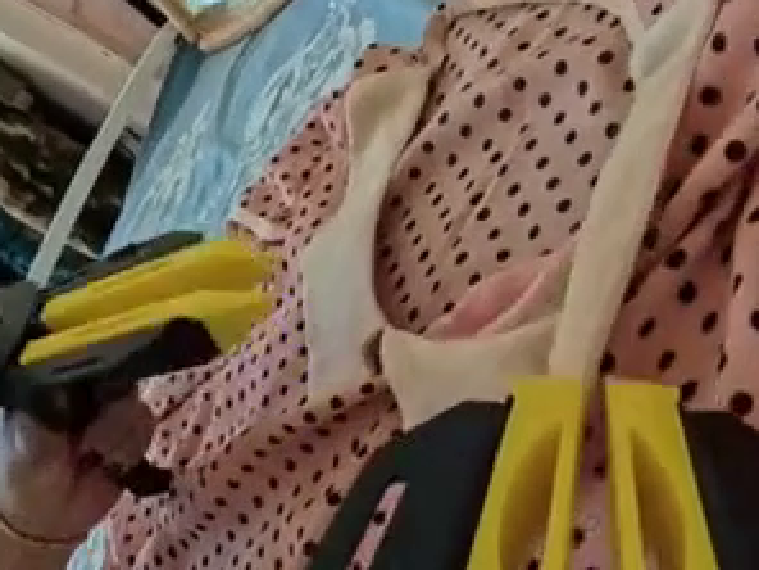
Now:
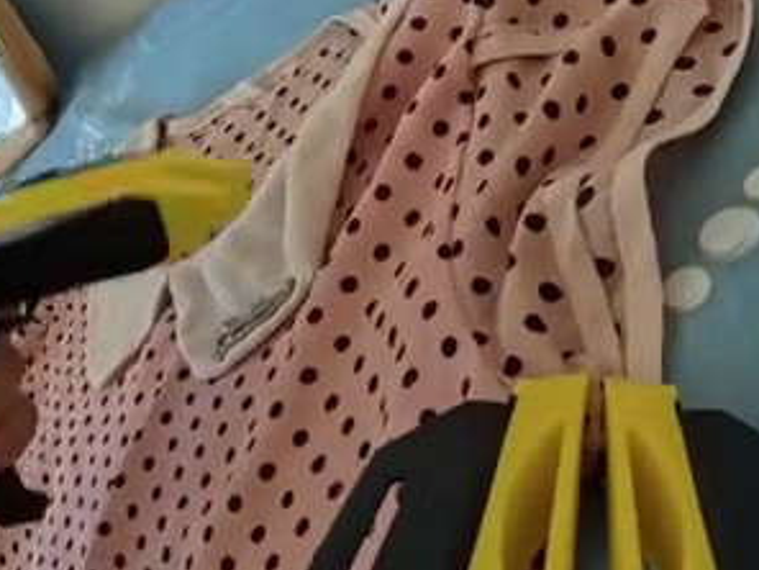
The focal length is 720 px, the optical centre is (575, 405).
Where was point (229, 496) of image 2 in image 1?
hidden
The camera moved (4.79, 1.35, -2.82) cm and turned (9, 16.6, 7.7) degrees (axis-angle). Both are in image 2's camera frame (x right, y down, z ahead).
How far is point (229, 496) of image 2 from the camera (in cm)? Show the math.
Match in image 1: hidden, so can't triangulate
Depth: about 24.3 cm
